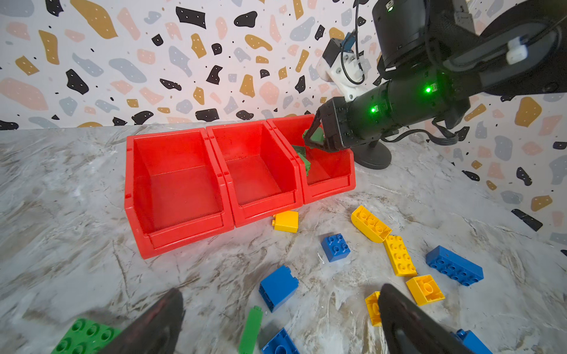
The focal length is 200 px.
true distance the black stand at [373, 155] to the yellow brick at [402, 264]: 26.1 cm.
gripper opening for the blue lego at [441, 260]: 3.6 cm.
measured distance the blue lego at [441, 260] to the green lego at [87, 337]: 46.5 cm.
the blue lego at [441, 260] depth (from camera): 30.9 cm.
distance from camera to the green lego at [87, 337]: 20.2 cm.
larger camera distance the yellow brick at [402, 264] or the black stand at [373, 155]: The black stand.
